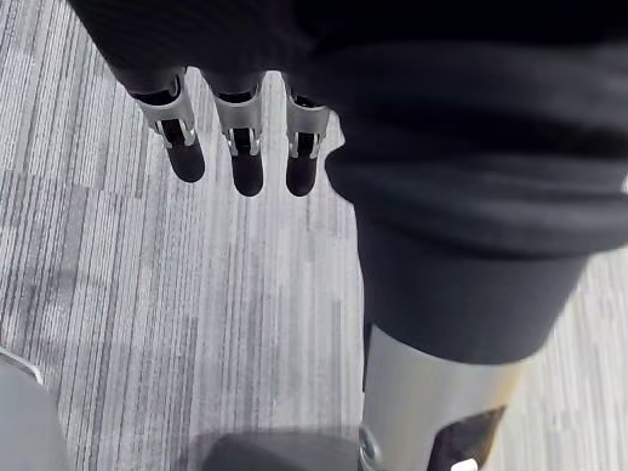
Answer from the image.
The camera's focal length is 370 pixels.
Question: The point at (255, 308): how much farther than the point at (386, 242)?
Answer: 543mm

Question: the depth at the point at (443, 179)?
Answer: 64mm

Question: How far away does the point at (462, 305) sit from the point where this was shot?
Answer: 85mm

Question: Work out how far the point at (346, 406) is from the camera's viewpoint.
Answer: 691mm

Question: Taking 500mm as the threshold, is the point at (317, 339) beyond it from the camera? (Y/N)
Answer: Y

